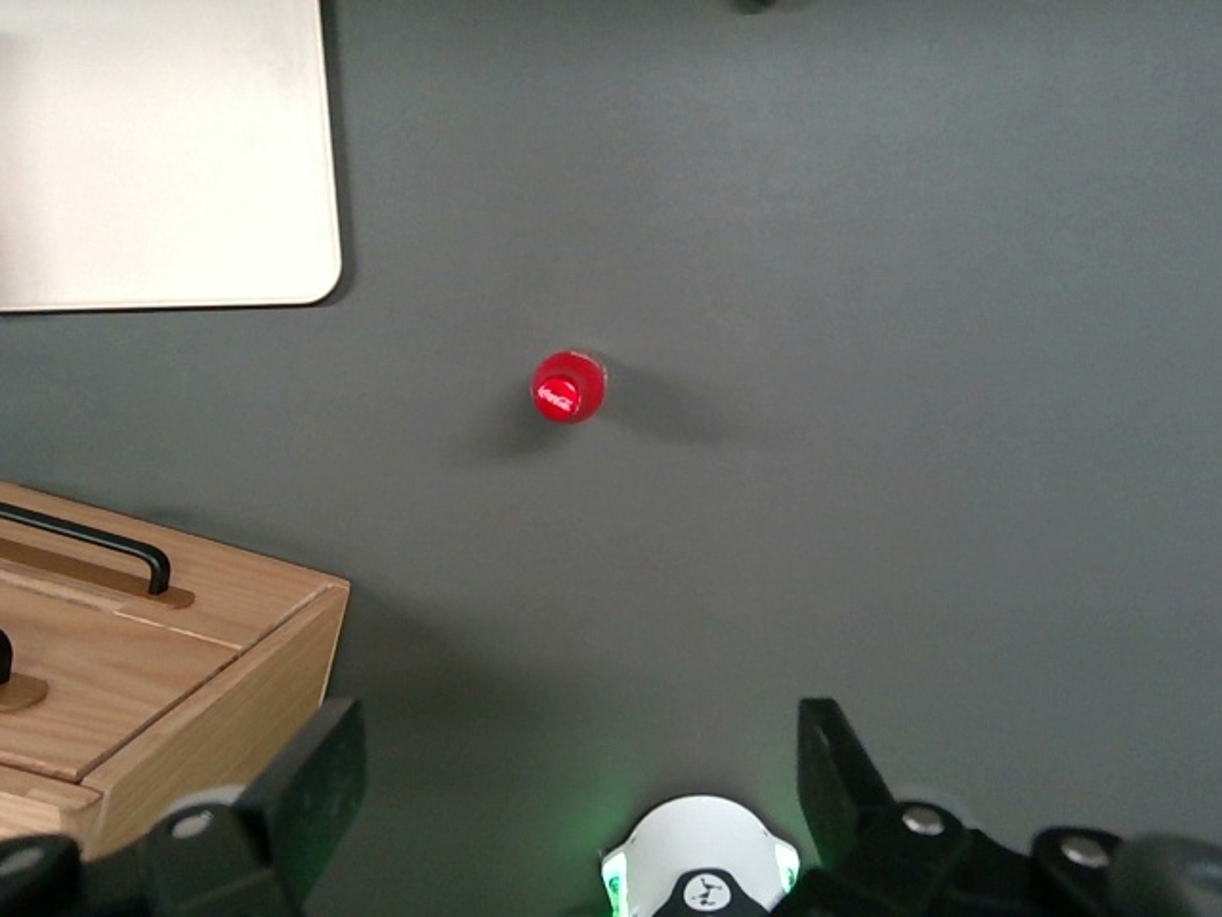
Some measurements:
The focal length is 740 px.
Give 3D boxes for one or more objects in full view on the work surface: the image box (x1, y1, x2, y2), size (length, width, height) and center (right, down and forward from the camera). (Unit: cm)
- red bottle: [531, 350, 607, 424], [4.5, 4.4, 16.2], [-2.8, -5.8, 54.6] cm

